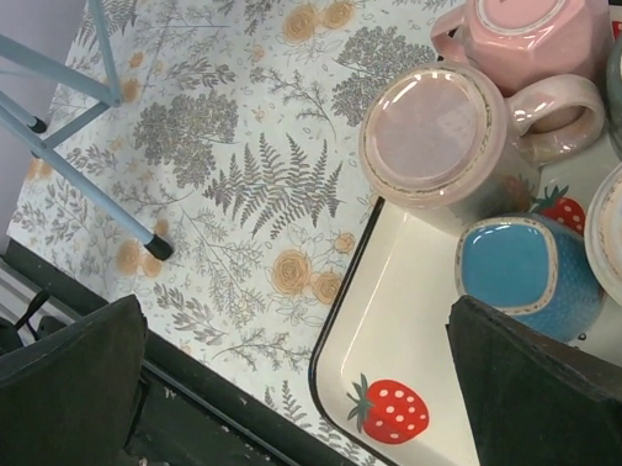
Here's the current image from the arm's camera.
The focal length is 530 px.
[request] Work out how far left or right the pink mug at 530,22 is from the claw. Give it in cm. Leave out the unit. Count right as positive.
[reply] 12.1
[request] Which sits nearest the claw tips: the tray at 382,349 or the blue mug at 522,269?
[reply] blue mug
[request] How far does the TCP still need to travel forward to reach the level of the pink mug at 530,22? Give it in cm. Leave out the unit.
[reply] 18.2
